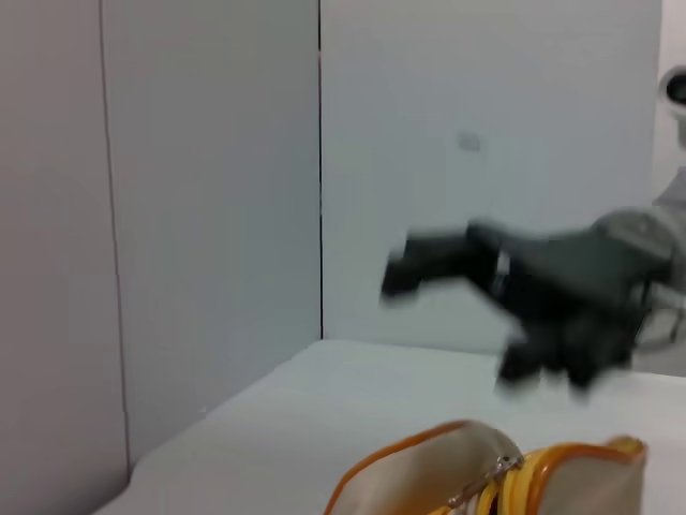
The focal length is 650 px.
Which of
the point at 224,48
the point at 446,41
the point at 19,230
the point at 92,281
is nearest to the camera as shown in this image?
the point at 19,230

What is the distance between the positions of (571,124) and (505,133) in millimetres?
74

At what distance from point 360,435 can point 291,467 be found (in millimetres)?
85

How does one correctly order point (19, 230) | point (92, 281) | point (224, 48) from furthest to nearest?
point (224, 48)
point (92, 281)
point (19, 230)

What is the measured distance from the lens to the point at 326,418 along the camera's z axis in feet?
2.086

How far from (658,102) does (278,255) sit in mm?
461

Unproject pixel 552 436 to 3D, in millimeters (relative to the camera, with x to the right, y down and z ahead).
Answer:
(196, 159, 595)

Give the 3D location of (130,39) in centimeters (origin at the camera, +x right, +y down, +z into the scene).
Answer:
(-16.0, -17.3, 51.4)

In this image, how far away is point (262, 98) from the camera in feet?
2.348

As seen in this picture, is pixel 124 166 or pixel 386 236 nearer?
pixel 124 166

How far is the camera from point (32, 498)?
44.5 centimetres

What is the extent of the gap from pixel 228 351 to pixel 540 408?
1.057 ft

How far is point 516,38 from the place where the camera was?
2.509ft

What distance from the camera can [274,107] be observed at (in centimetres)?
74.4

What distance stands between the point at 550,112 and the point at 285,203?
0.328m

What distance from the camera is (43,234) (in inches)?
17.44

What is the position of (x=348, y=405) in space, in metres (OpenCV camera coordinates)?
(0.013, 0.148, 0.670)

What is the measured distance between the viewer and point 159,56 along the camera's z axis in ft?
1.799

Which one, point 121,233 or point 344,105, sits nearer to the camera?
point 121,233

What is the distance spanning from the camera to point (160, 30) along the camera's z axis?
1.798 ft

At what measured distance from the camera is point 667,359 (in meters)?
0.770

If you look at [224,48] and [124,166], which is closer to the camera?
[124,166]

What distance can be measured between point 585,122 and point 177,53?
0.464 metres
